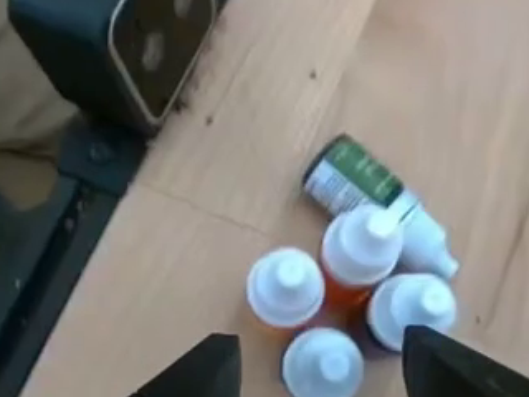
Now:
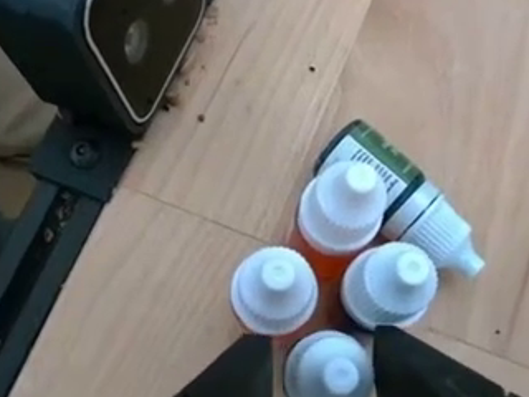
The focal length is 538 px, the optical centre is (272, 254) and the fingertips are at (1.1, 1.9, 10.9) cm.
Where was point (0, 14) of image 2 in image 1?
[35, 27]
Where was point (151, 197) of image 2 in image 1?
[162, 192]
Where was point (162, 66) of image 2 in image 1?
[175, 73]
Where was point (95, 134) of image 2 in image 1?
[112, 134]
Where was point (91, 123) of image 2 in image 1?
[110, 124]
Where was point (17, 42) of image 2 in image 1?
[48, 52]
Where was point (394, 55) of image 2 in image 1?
[391, 60]
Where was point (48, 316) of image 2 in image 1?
[69, 299]
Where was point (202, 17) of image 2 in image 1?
[212, 27]
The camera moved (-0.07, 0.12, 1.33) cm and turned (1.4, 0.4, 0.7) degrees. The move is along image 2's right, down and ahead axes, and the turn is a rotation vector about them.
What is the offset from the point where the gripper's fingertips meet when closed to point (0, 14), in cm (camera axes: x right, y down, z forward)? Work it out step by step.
Match in image 1: (35, 27)
Lens distortion: small
With the camera's turn undone = (35, 27) rotated by (-1.4, -0.4, -0.7) degrees = (30, 45)
Disparity in y = 45 - 14 = 31 px
Pixels from centre = 45 - 254 = -209 px
Depth = (focal length * move down - pixels from centre * move ahead) / disparity = (538 * 0.12 - (-209) * 1.33) / 31 = (64.56 - (-277.97)) / 31 = 342.53 / 31 = 11.0 cm
Right of the camera = (x - centre x) * depth / focal length = (0 - 272) * 11.0 / 538 = -5.6 cm
Down from the camera = (y - centre y) * depth / focal length = (14 - 254) * 11.0 / 538 = -4.9 cm
From the fingertips = (right, down, depth) - fingertips = (-5.6, -4.9, 11.0) - (1.1, 1.9, 10.9) = (-6.7, -6.8, 0.1) cm
Is that point where the fingertips would close? no
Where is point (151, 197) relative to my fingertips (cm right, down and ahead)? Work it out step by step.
Match in image 1: (162, 192)
Lens distortion: small, but the shift is too small to rely on once the turn is undone
Estimated depth ~ 14.5 cm
Right of the camera = (x - centre x) * depth / focal length = (151 - 272) * 14.5 / 538 = -3.3 cm
Down from the camera = (y - centre y) * depth / focal length = (197 - 254) * 14.5 / 538 = -1.5 cm
From the fingertips = (right, down, depth) - fingertips = (-3.3, -1.5, 14.5) - (1.1, 1.9, 10.9) = (-4.4, -3.4, 3.6) cm
Is that point where the fingertips would close? no
